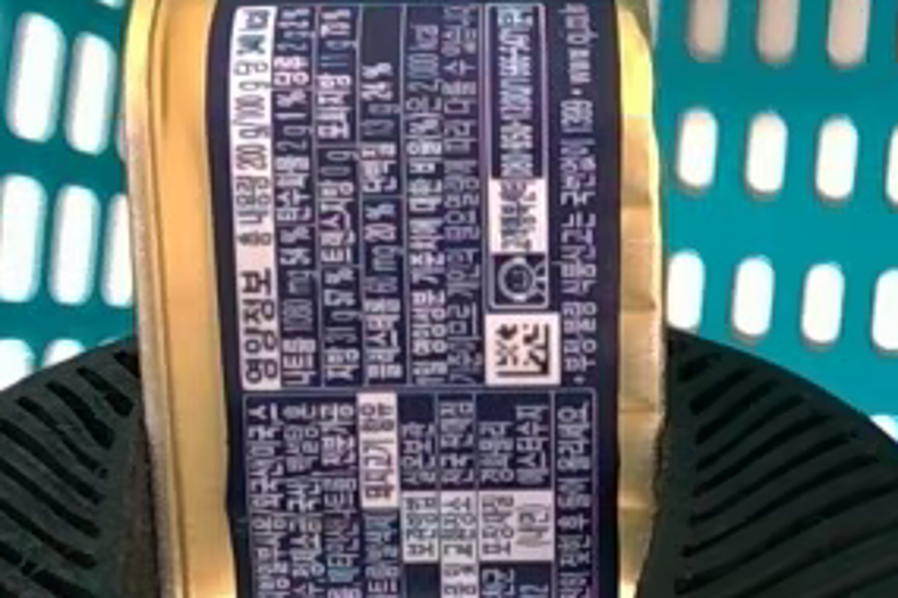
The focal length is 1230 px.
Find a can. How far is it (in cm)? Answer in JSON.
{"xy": [395, 177], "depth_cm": 11.2}
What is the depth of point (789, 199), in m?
0.320
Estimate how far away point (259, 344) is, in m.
0.113
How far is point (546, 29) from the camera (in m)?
0.112
